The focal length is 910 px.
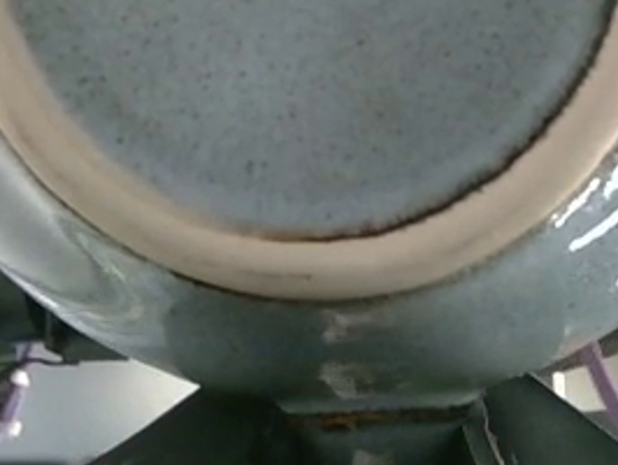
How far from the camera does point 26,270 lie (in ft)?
0.278

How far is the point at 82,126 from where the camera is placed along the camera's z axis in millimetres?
75

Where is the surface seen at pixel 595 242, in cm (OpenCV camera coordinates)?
(2.4, 0.1, 7.5)

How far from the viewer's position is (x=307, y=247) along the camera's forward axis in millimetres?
74

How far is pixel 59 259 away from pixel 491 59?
4.1 centimetres

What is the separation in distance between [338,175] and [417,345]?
18 millimetres

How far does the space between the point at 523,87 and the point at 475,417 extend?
0.036m

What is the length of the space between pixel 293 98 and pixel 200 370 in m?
0.029

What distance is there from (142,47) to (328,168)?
0.018 m

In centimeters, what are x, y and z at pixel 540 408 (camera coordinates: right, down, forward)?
(2.4, 1.8, 9.2)

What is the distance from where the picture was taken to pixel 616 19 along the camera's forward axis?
0.068 meters

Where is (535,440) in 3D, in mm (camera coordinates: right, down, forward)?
(21, 19, 83)

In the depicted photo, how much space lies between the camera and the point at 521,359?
8.4 cm

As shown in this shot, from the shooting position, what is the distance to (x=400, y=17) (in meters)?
0.070

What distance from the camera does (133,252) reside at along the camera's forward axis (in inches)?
3.05

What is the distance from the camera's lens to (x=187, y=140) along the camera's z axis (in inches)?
2.91

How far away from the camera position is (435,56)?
0.231 ft
